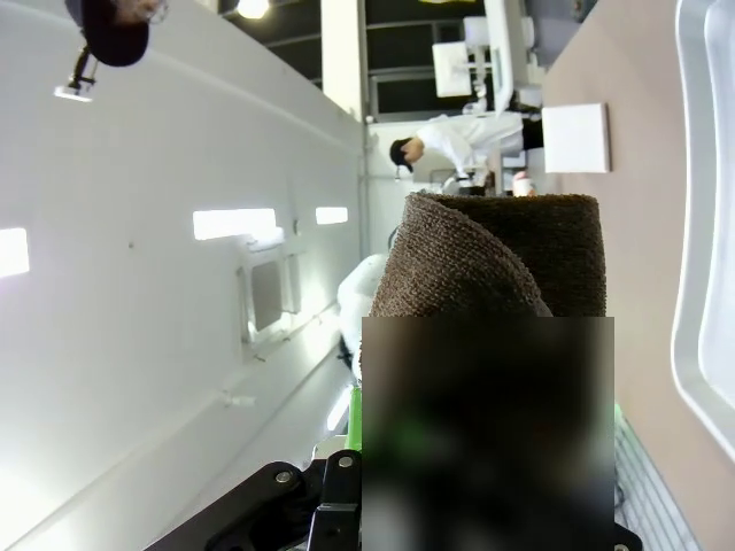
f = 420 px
Question: is the surface at (546,526) behind the surface at (217,493) depth-wise
Answer yes or no.
Answer: no

Question: Depth reading at the surface at (20,323)?
Answer: 1.23 m

Question: delta depth the surface at (314,426) vs the surface at (20,357)?
Answer: 2.78 m

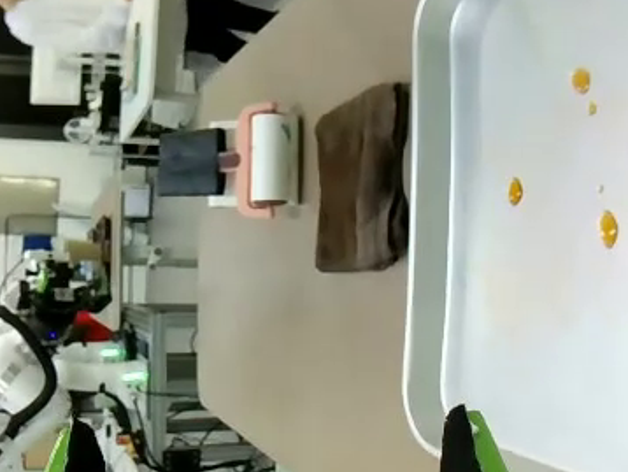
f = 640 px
Question: is the surface at (344,311) behind the surface at (553,404) depth-wise
Answer yes or no.
Answer: yes

Question: Depth reading at the surface at (151,423)?
Answer: 2.31 m

Question: delta depth the surface at (46,128) vs the surface at (476,351)?
Answer: 5.45 m

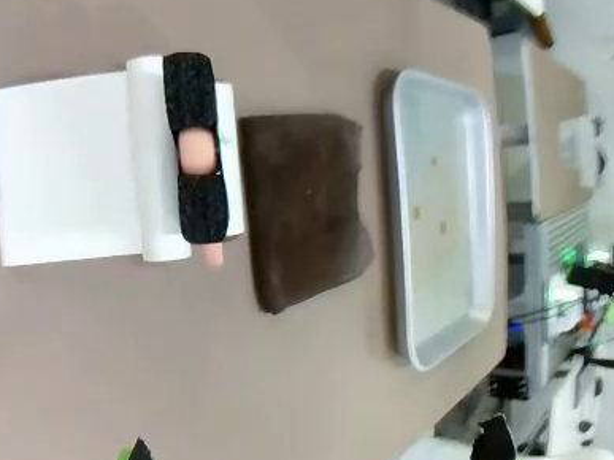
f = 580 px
Question: is the surface at (537,173) behind the surface at (376,115) depth-wise
Answer yes or no.
Answer: yes

Question: Depth reading at the surface at (226,268)?
Answer: 0.45 m

Question: delta depth the surface at (479,84) vs the surface at (65,173)?
Answer: 0.61 m

